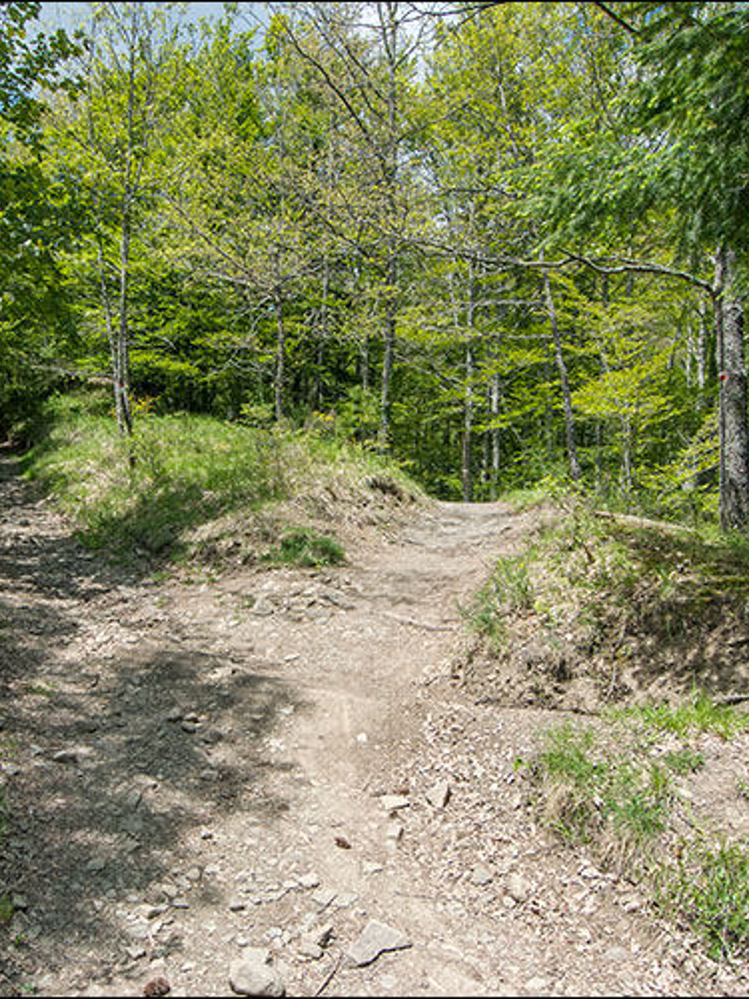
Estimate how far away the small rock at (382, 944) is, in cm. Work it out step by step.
Endpoints: (345, 965), (409, 937)
Actual span: about 31.8 cm
Span in pixels = sqrt((409 - 345)^2 + (965 - 937)^2) = 70 px
Focal length: about 640 px
Depth = focal length * actual span / span in pixels = 640 * 31.8 / 70 = 290.7 cm
